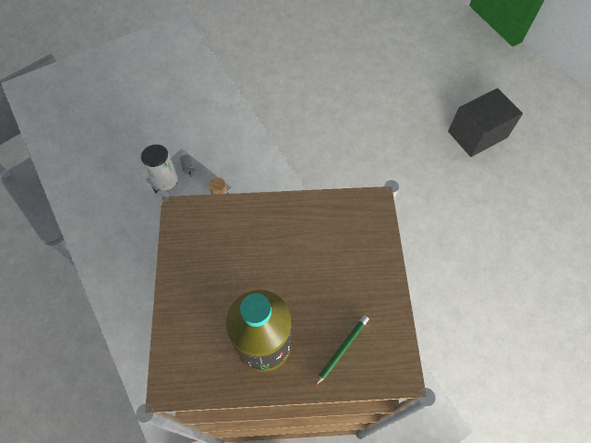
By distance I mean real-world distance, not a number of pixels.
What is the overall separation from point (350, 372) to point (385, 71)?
255.3 centimetres

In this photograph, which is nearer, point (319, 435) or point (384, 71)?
point (319, 435)

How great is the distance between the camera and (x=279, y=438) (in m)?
1.176

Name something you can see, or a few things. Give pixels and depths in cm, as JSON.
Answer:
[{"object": "bottle", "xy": [259, 329], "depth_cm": 49.8}, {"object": "can", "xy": [159, 167], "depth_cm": 119.5}]

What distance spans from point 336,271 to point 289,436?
68.2 centimetres

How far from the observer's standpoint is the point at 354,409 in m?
0.741

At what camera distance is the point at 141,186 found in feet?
4.911

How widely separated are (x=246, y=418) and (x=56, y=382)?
1693 millimetres

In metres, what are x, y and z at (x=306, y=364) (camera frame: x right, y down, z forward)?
(0.013, 0.176, 0.610)

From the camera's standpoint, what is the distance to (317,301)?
0.646 metres

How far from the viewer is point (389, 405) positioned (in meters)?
0.744

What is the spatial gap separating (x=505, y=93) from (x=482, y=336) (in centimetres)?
143.1

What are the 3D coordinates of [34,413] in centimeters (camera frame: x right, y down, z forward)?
(-107.4, 78.9, 203.7)

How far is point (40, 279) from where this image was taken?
2.300m

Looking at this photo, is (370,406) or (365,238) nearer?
(365,238)

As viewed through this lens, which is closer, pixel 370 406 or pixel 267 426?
pixel 370 406

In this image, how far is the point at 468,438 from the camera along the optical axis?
1.998 metres

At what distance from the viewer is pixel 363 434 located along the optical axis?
1.078 metres
